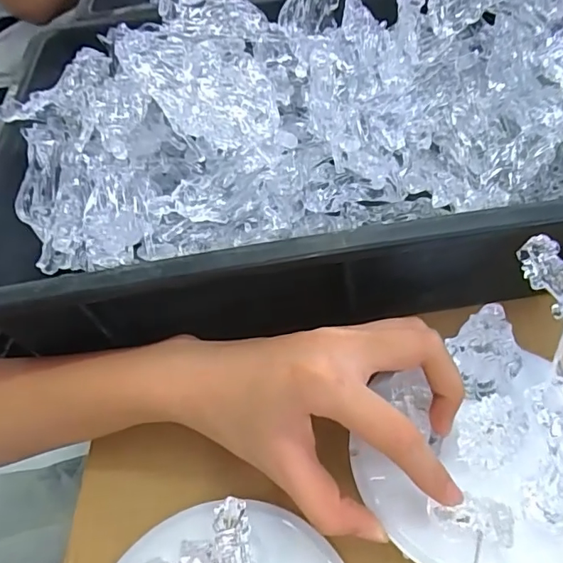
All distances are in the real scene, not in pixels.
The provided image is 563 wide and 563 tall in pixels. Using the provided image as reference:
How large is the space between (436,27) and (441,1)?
21mm

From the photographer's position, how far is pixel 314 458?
21.1cm

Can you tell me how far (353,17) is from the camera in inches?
13.12

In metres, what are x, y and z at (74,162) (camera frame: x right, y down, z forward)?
(-0.129, -0.075, 0.327)

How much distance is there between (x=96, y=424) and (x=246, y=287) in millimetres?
99

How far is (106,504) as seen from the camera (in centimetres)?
27.1

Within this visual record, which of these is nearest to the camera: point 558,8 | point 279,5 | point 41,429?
point 41,429

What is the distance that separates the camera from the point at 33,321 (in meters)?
0.263

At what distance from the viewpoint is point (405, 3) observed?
1.055 feet

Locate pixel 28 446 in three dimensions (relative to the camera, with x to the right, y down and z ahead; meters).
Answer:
(-0.131, 0.087, 0.272)

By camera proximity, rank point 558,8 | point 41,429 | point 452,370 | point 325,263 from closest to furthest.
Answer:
1. point 452,370
2. point 325,263
3. point 41,429
4. point 558,8

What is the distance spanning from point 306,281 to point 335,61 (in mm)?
177

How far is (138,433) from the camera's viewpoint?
28.4cm

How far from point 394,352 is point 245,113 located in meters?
0.185

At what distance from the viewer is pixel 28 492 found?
72.9cm

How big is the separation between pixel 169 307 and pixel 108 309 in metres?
0.029

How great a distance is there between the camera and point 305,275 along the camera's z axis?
0.240 meters

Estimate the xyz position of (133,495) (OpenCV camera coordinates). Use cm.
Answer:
(-7.7, 11.4, 27.2)

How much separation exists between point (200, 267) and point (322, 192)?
0.415ft

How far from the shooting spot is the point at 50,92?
1.096ft

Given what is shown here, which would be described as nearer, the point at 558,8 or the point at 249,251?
the point at 249,251

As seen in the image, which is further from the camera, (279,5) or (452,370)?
(279,5)
